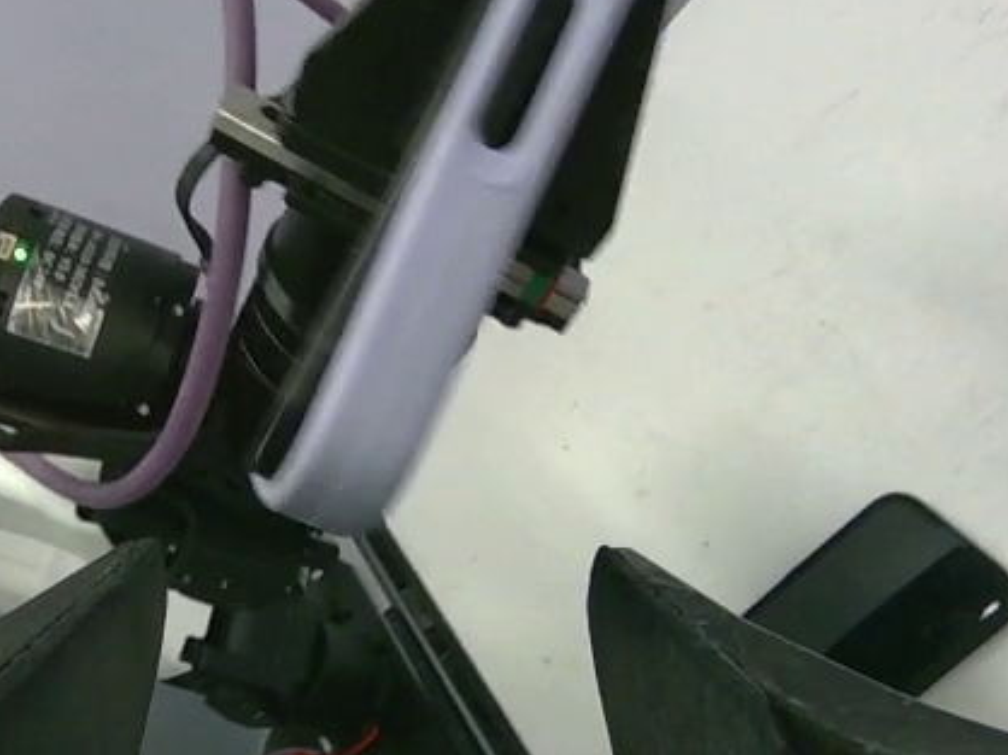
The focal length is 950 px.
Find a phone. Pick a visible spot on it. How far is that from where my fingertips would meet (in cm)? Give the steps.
Where the fingertips would meet: pixel (376, 567), depth ≈ 14.9 cm
Phone: pixel (895, 597), depth ≈ 40.1 cm
Forward = object depth - fingertip depth = 40.1 - 14.9 = 25.2 cm
Right of the fingertips ≈ 21.6 cm
Down from the fingertips ≈ 4.5 cm
Distance = √(forward² + right² + down²) = √(25.2² + 21.6² + 4.5²) = 33.5 cm
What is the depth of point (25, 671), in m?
0.09
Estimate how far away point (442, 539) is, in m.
0.62
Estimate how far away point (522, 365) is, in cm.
63.8
